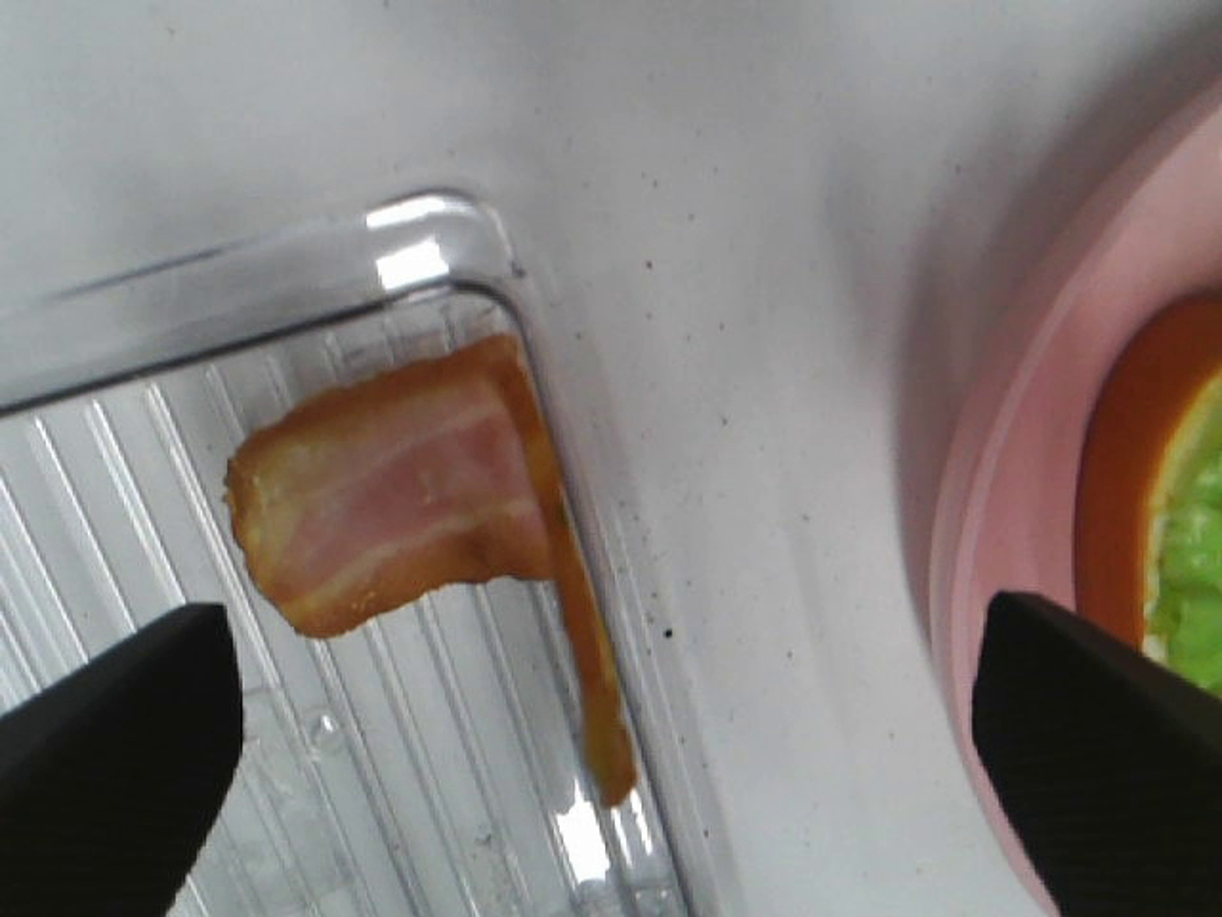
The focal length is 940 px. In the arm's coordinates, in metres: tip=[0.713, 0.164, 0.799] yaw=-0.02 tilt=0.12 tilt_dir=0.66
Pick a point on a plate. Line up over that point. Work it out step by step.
Plate: at (1138, 249)
Going straight down, the gripper lands at: (571, 491)
Offset right in the image ~ 0.104 m
Offset up in the image ~ 0.046 m
Image right, in the arm's axes = (cos(yaw), sin(yaw)) = (cos(-0.02), sin(-0.02)) = (1.000, -0.020)
Image up, in the arm's axes = (-sin(yaw), cos(yaw)) = (0.020, 1.000)
Move = offset right * image right + offset up * image up = 0.104 * (1.000, -0.020) + 0.046 * (0.020, 1.000) = (0.105, 0.044) m
Target = tip + move = (0.713, 0.164) + (0.105, 0.044) = (0.818, 0.208) m
Distance to move = sqrt(0.105**2 + 0.044**2) = 0.114 m
Lined up already (within 0.02 m)? 0.114 >= 0.02, so no
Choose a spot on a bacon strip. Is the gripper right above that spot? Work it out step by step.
Bacon strip: at (409, 482)
Going straight down, the gripper lands at: (571, 491)
Offset right in the image ~ -0.030 m
Offset up in the image ~ 0.003 m
Image right, in the arm's axes = (cos(yaw), sin(yaw)) = (cos(-0.02), sin(-0.02)) = (1.000, -0.020)
Image up, in the arm's axes = (-sin(yaw), cos(yaw)) = (0.020, 1.000)
Move = offset right * image right + offset up * image up = -0.030 * (1.000, -0.020) + 0.003 * (0.020, 1.000) = (-0.030, 0.004) m
Target = tip + move = (0.713, 0.164) + (-0.030, 0.004) = (0.683, 0.168) m
Distance to move = sqrt((-0.030)**2 + 0.004**2) = 0.030 m
Lined up (within 0.02 m)? 0.030 >= 0.02, so no
